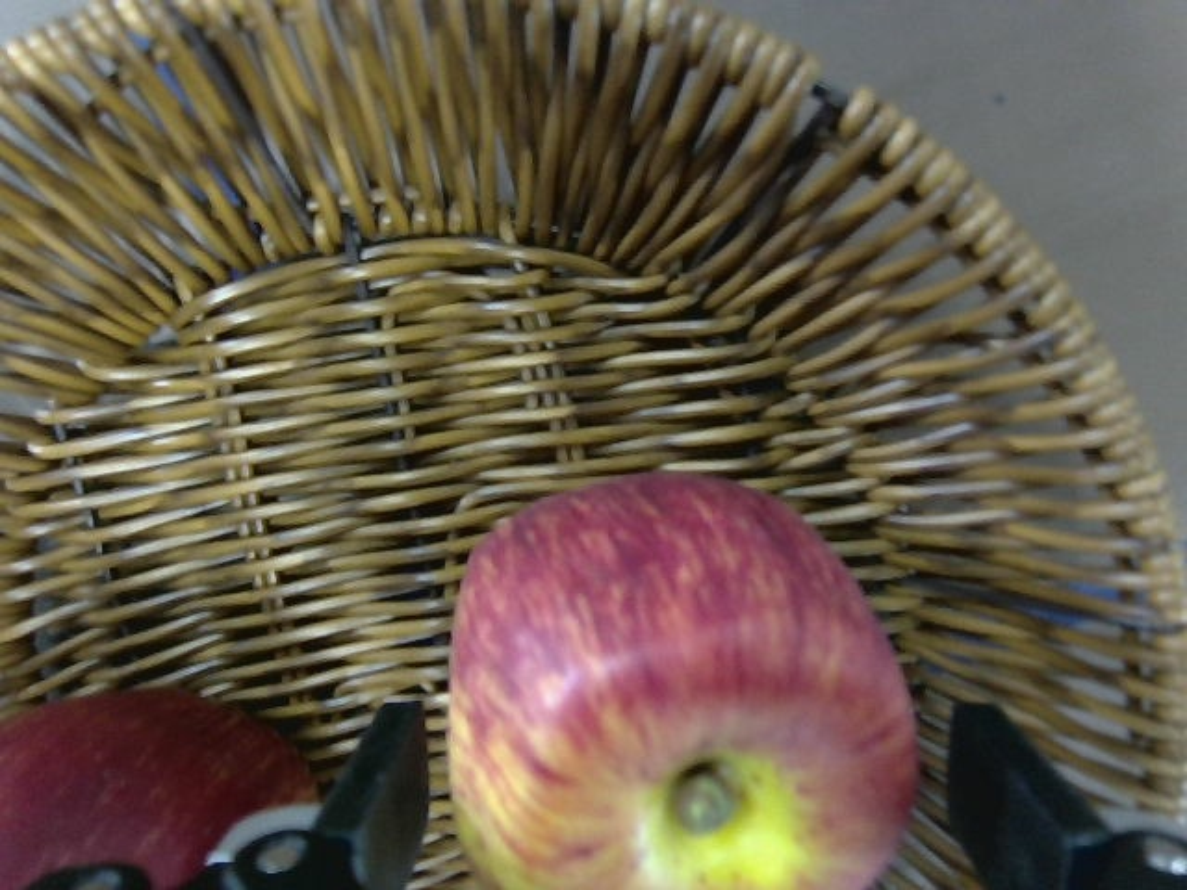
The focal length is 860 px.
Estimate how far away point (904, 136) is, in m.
0.124
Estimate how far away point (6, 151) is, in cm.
12.7
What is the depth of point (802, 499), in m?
0.165
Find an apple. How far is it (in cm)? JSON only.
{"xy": [681, 712], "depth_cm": 10.0}
